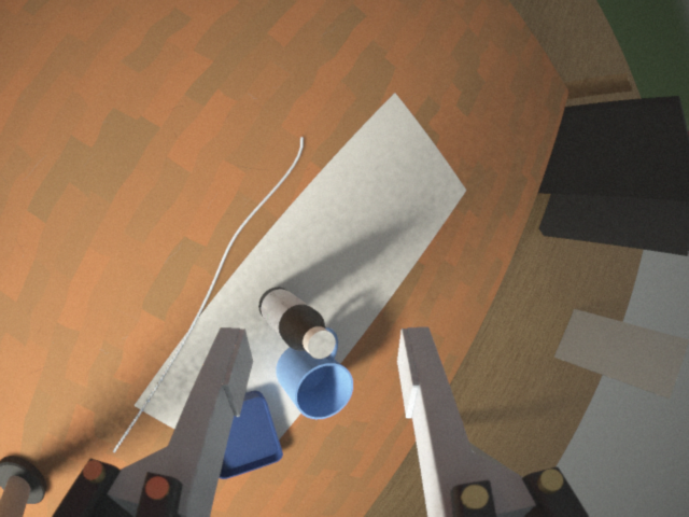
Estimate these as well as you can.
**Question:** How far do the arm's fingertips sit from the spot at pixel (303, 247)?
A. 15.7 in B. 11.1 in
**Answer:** A

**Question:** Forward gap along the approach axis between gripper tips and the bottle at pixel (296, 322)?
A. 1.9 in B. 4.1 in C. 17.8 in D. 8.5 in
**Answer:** D

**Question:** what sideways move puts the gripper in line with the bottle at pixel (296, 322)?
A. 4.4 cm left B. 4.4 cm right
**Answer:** A

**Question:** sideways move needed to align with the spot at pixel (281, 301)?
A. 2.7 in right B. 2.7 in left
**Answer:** B

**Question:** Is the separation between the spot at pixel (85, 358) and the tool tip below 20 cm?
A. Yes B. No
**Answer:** B

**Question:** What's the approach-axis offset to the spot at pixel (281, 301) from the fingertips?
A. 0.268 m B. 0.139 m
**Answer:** A

